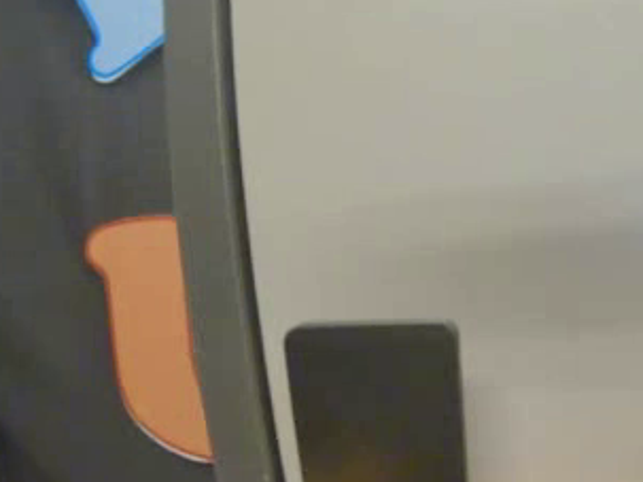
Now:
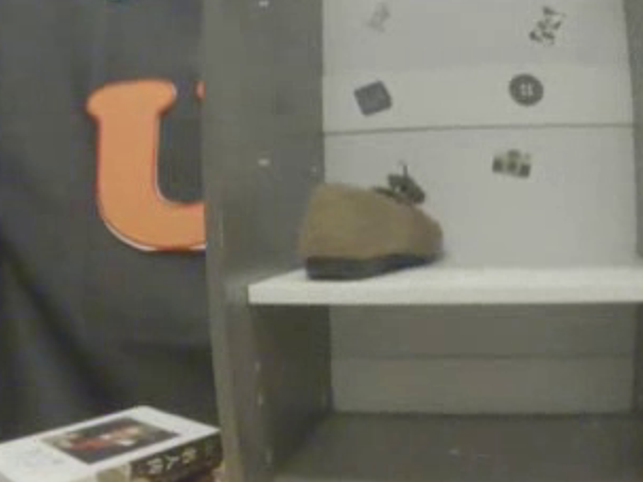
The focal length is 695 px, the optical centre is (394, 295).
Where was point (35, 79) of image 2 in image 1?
[14, 201]
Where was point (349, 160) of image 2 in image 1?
hidden
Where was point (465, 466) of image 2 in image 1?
out of view
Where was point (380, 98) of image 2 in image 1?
hidden
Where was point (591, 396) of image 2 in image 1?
out of view
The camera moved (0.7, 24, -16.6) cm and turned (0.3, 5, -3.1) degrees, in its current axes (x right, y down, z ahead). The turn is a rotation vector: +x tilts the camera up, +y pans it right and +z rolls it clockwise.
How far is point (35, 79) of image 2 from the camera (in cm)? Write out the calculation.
Match in image 1: (14, 201)
Lens distortion: too large to triangulate
Depth by eye ≈ 99.5 cm
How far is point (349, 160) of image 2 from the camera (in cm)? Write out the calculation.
Match in image 1: hidden, so can't triangulate
Depth by eye ≈ 75.9 cm
